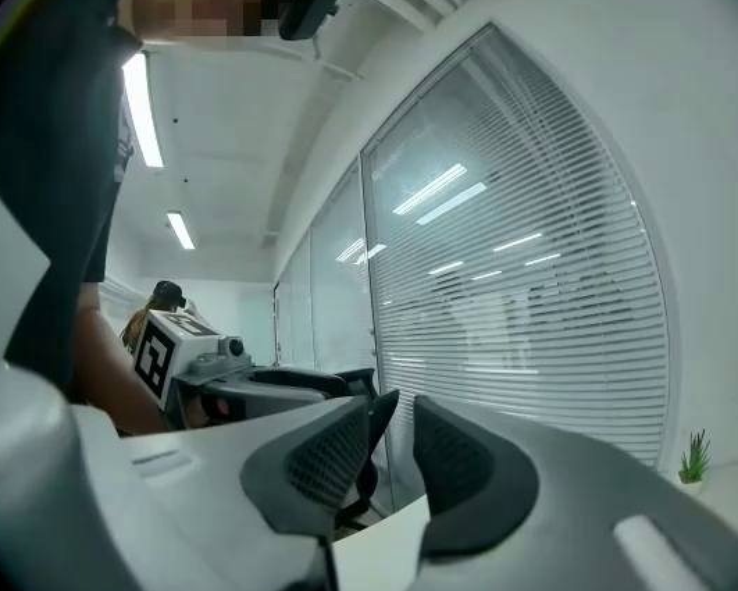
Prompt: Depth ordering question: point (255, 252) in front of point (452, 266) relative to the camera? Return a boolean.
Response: False

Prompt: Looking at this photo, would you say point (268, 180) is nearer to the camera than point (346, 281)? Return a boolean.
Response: False

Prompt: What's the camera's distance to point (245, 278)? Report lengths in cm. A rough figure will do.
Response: 427

